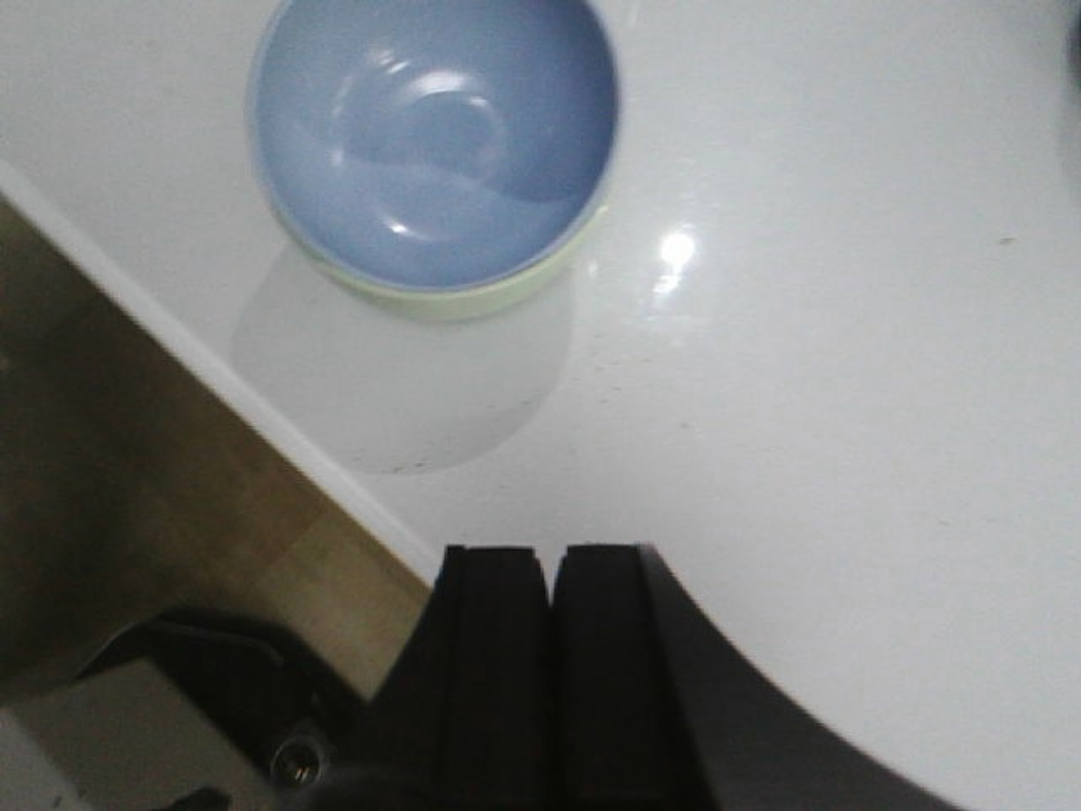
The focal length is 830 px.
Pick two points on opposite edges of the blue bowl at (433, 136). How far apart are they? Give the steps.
Physical size ≈ 12.9 cm
Edges: (254, 146), (612, 146)
Apparent size = 612 - 254 = 358 px
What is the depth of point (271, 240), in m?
0.37
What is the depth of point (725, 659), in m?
0.09
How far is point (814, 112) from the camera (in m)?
0.40
